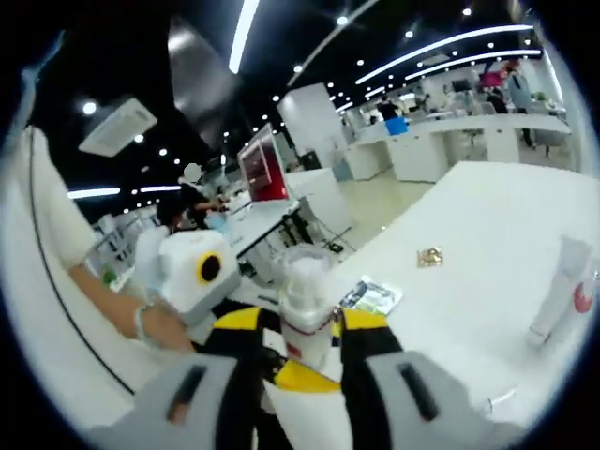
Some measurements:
Input: In this picture, how far from the camera is the surface at (206, 294)? Reply in plain English.
Output: The camera is 14.2 centimeters from the surface at (206, 294).
Input: Of the surface at (442, 250) and the surface at (241, 318), which one is farther from the camera? Reply in plain English.
Output: The surface at (442, 250).
Input: Depth to the surface at (340, 140), please. Reply in plain English.
Output: I'd estimate 394.6 centimeters.
Input: Work out how far the surface at (349, 241) is from the camera's viewpoint. Reply in plain English.
Output: That's 202.7 centimeters.
Input: Am I right that the surface at (283, 290) is closer to the camera than the surface at (368, 133), or not?
Output: Yes
Input: So how far is the surface at (283, 290) from the surface at (340, 140)? Reply in plain English.
Output: Just about 434.8 centimeters.
Input: How far is it from the surface at (349, 241) over to the surface at (206, 294)? Reply in plain English.
Output: My estimate is 197.8 centimeters.
Input: distance the surface at (442, 250) and the surface at (368, 133)
Reply in plain English.
Output: Around 326.8 centimeters.
